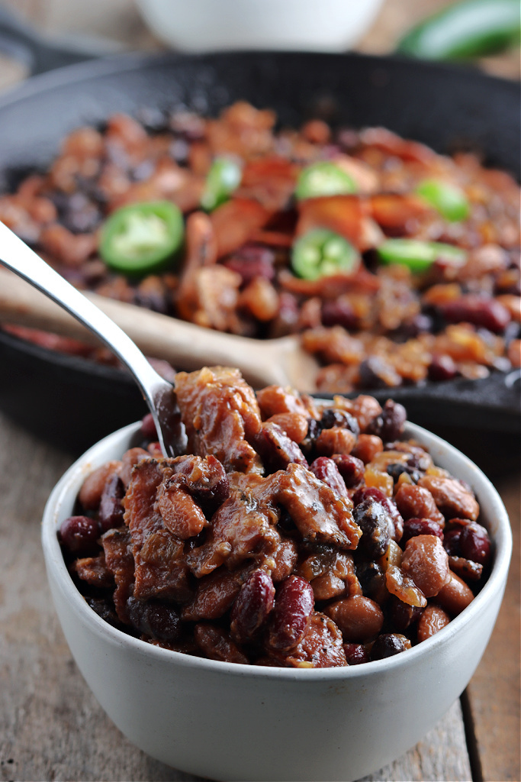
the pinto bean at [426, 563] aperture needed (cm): 1
